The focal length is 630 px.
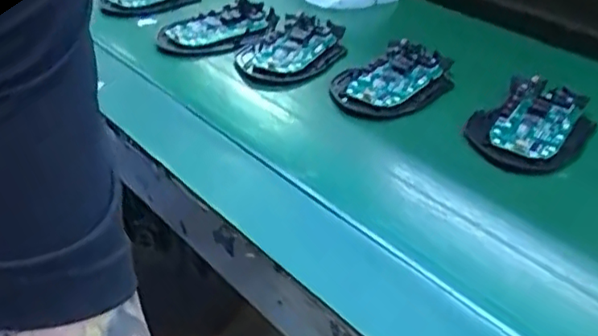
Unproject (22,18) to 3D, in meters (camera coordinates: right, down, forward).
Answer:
(-0.094, -0.051, 0.213)

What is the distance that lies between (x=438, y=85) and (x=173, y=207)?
22.2cm

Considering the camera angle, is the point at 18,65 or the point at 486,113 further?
the point at 486,113

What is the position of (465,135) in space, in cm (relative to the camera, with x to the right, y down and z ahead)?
(11.8, -2.3, 44.5)

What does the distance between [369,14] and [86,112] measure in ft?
1.638

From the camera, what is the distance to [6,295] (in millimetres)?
222

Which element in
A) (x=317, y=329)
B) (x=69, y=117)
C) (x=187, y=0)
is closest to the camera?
(x=69, y=117)

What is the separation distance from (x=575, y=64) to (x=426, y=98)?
146 mm

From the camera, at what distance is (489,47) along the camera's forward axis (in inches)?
20.50

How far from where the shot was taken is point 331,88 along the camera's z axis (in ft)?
1.589

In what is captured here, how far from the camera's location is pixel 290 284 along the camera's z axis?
32.6 centimetres

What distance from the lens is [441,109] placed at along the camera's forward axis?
47.4cm

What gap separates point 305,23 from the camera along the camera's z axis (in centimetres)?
55.8

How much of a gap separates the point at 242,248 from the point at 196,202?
0.153 feet

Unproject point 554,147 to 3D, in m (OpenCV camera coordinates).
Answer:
(0.166, -0.013, 0.409)

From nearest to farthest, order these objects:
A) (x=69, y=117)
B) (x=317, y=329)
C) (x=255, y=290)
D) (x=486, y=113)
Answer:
(x=69, y=117), (x=317, y=329), (x=255, y=290), (x=486, y=113)

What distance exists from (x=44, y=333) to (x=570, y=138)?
0.355 m

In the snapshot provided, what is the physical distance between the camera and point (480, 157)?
41.3 cm

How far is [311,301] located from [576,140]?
226 mm

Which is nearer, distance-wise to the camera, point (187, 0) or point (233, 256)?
point (233, 256)

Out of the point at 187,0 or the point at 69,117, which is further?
the point at 187,0

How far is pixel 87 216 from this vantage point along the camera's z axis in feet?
0.790

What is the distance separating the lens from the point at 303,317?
329mm
